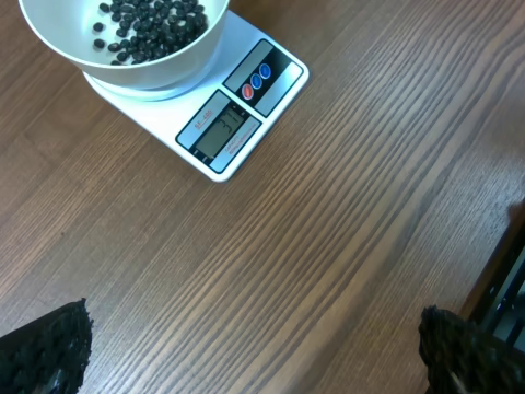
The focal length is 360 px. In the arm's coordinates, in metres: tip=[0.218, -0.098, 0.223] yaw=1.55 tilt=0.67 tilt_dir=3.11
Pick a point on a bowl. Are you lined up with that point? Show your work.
Bowl: at (61, 20)
Where the gripper would land if lowered vertically: (260, 290)
Error right in the image ≈ -0.176 m
Error up in the image ≈ 0.227 m
Image right, in the arm's axes = (cos(yaw), sin(yaw)) = (cos(1.55), sin(1.55)) = (0.021, 1.000)
Image up, in the arm's axes = (-sin(yaw), cos(yaw)) = (-1.000, 0.021)
Move = error right × image right + error up × image up = -0.176 × (0.021, 1.000) + 0.227 × (-1.000, 0.021) = (-0.231, -0.171) m
Goal = tip + move = (0.218, -0.098) + (-0.231, -0.171) = (-0.013, -0.269) m
Distance to move = √((-0.231)² + (-0.171)²) = 0.287 m
Lined up (within 0.02 m)? 0.287 ≥ 0.02, so no
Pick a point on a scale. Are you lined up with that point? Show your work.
Scale: at (210, 115)
Where the gripper would land if lowered vertically: (260, 290)
Error right in the image ≈ -0.049 m
Error up in the image ≈ 0.160 m
Image right, in the arm's axes = (cos(yaw), sin(yaw)) = (cos(1.55), sin(1.55)) = (0.021, 1.000)
Image up, in the arm's axes = (-sin(yaw), cos(yaw)) = (-1.000, 0.021)
Move = error right × image right + error up × image up = -0.049 × (0.021, 1.000) + 0.160 × (-1.000, 0.021) = (-0.161, -0.046) m
Goal = tip + move = (0.218, -0.098) + (-0.161, -0.046) = (0.057, -0.144) m
Distance to move = √((-0.161)² + (-0.046)²) = 0.167 m
Lined up (within 0.02 m)? 0.167 ≥ 0.02, so no
